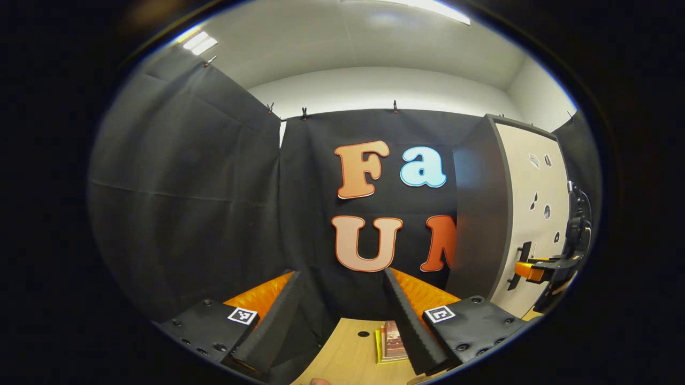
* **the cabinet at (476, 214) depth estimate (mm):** 413
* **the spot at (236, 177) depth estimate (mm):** 641
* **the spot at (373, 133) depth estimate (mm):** 920
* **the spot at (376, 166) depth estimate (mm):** 880
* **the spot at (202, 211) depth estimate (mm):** 450
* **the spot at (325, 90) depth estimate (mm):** 1510
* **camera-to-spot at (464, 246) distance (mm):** 469
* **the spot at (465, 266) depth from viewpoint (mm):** 429
